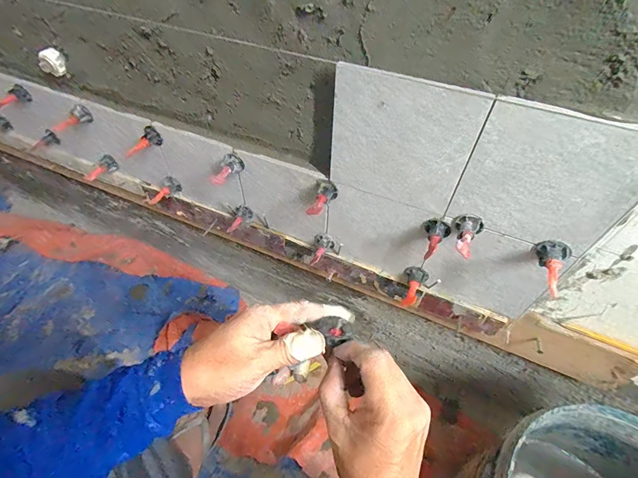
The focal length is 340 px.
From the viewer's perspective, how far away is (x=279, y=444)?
2.351ft

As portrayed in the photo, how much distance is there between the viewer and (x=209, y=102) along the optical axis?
0.464 m

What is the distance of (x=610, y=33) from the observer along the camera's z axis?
24.4cm

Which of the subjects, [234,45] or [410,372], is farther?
[410,372]

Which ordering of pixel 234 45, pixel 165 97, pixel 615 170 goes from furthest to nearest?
pixel 165 97, pixel 234 45, pixel 615 170

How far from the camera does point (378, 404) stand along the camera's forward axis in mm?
247

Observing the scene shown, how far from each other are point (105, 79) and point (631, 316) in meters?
0.797

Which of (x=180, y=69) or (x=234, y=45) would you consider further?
(x=180, y=69)

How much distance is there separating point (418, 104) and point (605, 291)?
0.335 meters

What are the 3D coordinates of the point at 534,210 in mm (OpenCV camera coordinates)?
(225, -29, 353)

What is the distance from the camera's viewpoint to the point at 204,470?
2.224 feet

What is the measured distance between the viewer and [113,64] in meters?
0.485

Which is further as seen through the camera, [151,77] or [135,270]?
[135,270]

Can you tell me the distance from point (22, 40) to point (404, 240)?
690 mm

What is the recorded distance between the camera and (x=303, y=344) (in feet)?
0.928

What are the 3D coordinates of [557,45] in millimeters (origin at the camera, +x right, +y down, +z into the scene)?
(184, -149, 262)

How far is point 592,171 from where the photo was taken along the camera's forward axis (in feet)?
0.990

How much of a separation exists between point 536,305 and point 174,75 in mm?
596

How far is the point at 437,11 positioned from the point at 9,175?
1279 millimetres

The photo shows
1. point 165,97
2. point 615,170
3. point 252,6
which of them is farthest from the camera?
point 165,97

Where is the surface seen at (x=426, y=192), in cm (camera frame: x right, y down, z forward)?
(12.5, -5.4, 39.5)

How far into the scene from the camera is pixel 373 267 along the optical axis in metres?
0.534

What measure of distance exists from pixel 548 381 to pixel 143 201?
85.2 cm
